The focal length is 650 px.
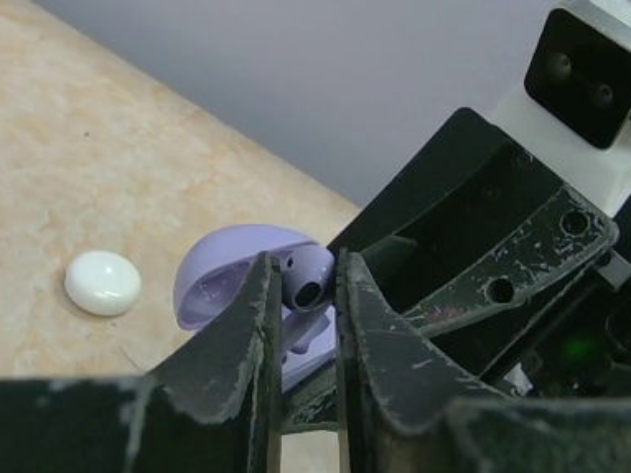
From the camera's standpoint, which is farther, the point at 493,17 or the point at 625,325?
the point at 493,17

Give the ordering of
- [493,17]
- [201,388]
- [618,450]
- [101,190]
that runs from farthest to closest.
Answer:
[493,17]
[101,190]
[201,388]
[618,450]

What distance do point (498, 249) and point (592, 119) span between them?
0.060 metres

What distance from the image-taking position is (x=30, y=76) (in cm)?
59.2

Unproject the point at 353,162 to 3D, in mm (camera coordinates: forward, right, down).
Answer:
(744, 44, -87)

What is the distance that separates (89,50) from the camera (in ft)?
2.268

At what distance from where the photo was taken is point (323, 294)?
149 millimetres

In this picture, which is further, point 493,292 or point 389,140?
point 389,140

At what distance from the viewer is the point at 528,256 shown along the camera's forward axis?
7.93 inches

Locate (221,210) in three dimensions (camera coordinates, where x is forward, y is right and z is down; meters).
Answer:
(0.578, -0.084, -0.024)

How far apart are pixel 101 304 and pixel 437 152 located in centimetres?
26.9

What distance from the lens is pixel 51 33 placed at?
26.59 inches

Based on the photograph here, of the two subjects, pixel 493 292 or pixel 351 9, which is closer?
pixel 493 292

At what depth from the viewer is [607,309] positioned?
31.8cm

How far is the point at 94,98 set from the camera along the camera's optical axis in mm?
619

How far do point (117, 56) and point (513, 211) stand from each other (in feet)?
1.980

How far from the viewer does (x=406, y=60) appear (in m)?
0.680

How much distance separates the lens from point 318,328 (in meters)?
0.167

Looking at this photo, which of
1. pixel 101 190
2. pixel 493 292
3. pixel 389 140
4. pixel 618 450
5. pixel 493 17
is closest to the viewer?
pixel 618 450

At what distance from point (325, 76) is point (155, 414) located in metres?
0.698

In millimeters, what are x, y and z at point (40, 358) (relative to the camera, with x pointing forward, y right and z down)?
(374, -158, 70)

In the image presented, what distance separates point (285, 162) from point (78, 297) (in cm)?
34.6

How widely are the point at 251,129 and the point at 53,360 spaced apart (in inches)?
17.37
